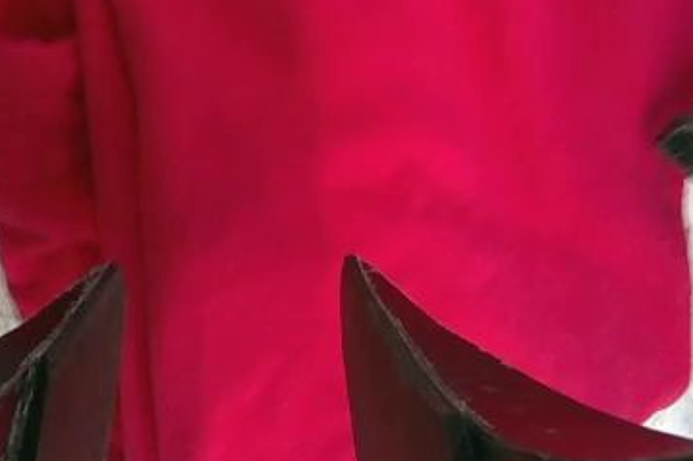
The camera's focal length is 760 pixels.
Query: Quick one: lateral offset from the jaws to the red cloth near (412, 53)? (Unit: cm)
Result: Estimate: 4.3 cm to the right.
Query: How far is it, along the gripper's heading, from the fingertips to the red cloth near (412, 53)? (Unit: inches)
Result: Around 2.2 in forward.
